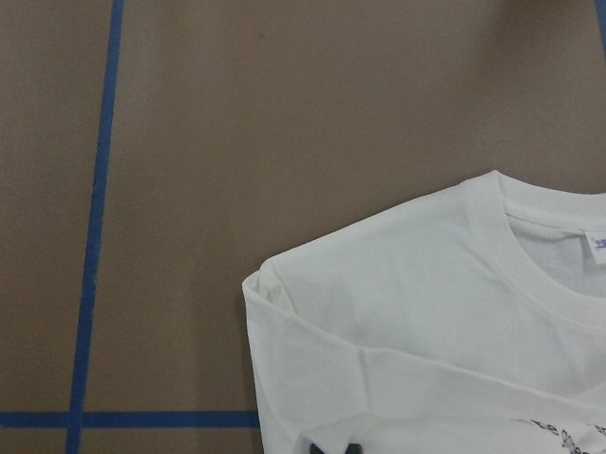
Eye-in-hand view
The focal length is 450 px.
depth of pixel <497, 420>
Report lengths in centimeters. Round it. 27
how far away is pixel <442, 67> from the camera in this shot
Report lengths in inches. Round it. 13
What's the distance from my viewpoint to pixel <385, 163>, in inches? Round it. 13
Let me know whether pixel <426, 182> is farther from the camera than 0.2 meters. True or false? True
